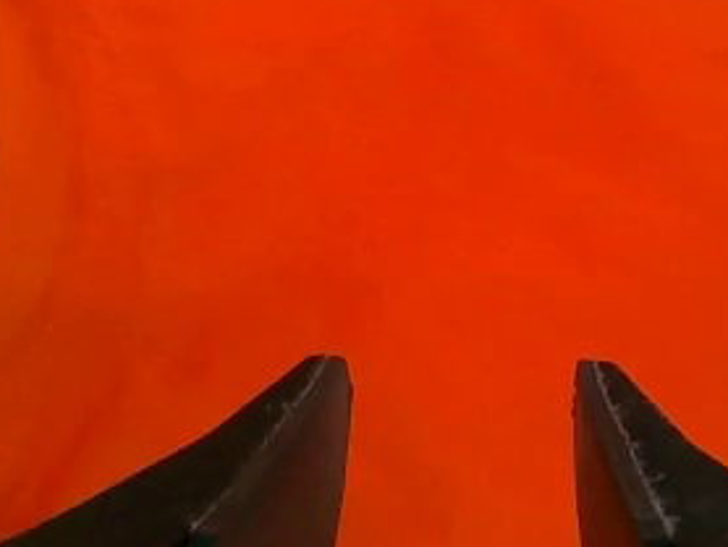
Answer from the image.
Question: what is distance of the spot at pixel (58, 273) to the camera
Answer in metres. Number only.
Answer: 0.318

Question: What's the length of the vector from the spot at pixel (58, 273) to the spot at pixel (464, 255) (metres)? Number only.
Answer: 0.131

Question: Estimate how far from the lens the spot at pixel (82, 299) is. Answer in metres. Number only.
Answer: 0.320

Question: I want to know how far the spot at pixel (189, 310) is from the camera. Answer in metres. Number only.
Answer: 0.329

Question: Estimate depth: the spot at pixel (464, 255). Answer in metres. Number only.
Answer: 0.356

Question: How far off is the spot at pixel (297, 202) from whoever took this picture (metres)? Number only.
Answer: 0.340

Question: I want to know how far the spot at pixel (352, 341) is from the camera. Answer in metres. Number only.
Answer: 0.342

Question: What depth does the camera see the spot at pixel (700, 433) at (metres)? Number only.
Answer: 0.378

